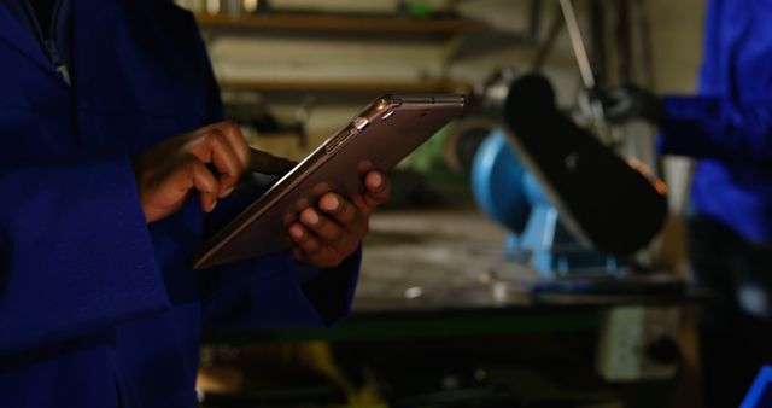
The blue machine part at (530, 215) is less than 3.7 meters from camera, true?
Yes.

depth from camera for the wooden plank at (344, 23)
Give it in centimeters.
The camera is 337.1 centimeters from the wooden plank at (344, 23).

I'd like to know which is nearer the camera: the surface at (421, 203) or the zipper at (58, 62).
The zipper at (58, 62).

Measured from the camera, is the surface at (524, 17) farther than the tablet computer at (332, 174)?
Yes.

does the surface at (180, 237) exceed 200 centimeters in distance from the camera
No.

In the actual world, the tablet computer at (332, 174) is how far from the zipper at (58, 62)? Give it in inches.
The distance is about 10.7 inches.

